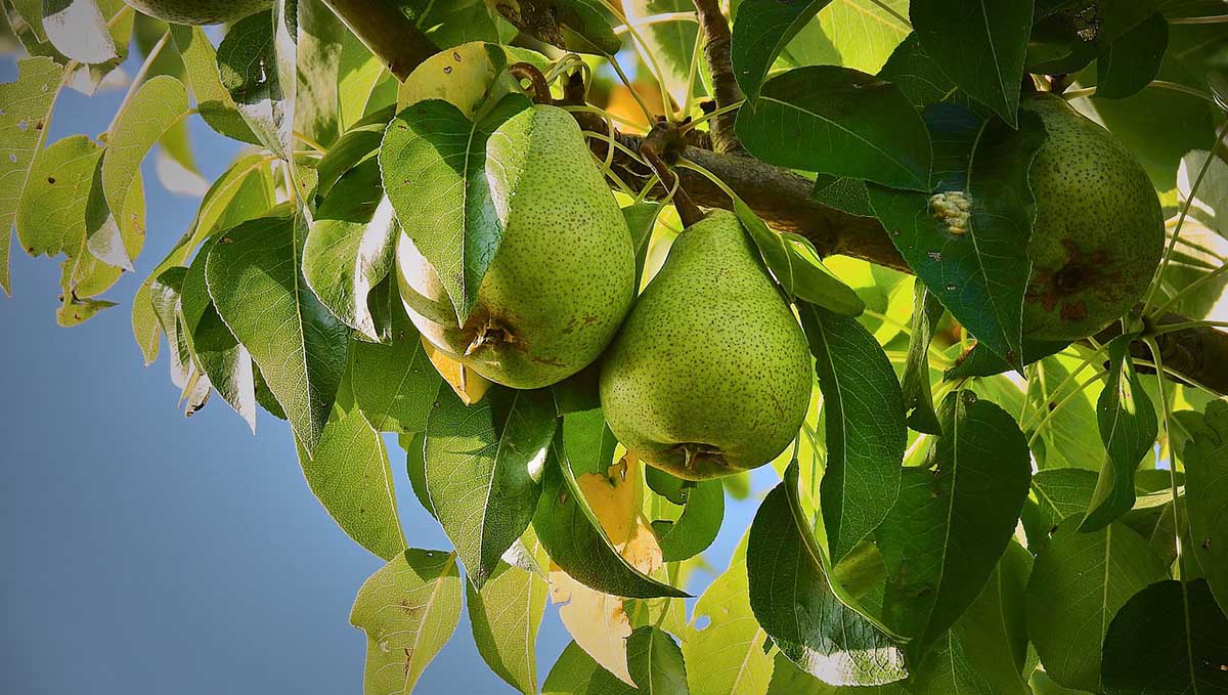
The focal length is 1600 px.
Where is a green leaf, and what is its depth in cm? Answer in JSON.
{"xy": [953, 518], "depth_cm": 52.4}
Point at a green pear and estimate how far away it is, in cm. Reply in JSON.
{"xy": [536, 270], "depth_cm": 45.2}
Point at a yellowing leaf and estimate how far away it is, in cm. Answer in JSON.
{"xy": [631, 545], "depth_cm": 55.4}
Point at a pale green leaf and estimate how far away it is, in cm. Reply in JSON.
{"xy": [278, 319], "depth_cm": 47.9}
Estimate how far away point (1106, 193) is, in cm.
48.9
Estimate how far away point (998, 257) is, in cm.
45.3
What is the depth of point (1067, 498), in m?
0.61
